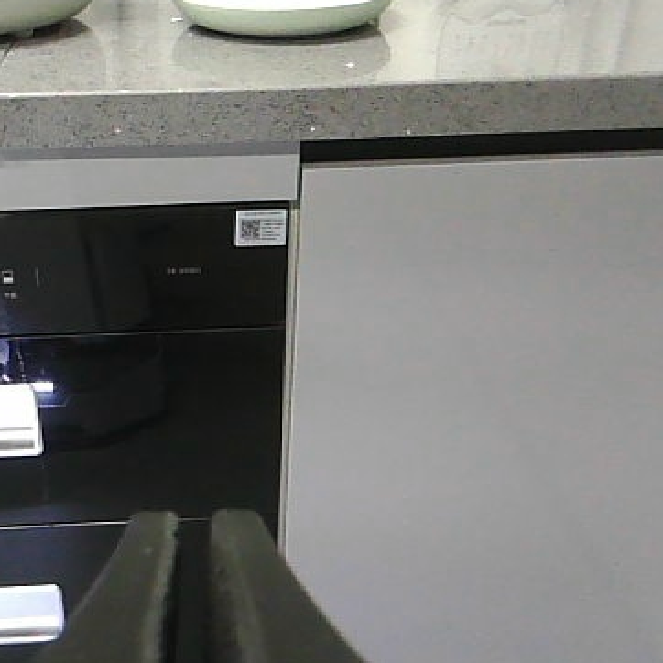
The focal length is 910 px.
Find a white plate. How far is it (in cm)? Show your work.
Pixel: (334, 10)
Opposite edges: (174, 0), (389, 0)
Size in pixels = 389 - 174 = 215 px
True size ≈ 17.5 cm
Depth = focal length · true size / size in pixels = 910 · 17.5 / 215 = 74.1 cm
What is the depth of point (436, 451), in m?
0.817
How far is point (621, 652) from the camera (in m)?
0.977
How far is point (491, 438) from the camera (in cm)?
81.2
